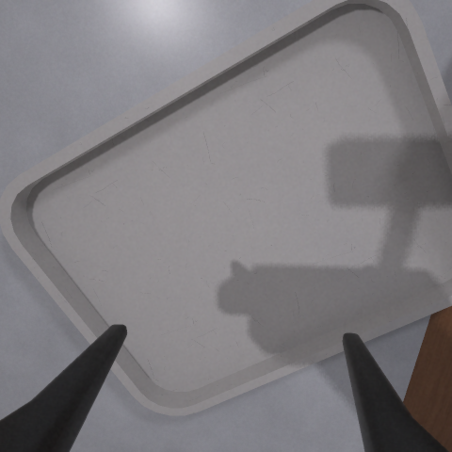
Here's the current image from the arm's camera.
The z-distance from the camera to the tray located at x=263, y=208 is 22 cm.
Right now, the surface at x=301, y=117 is 12 cm from the gripper tips.
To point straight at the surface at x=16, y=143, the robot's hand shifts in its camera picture up.
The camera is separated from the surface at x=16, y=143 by 21 cm.
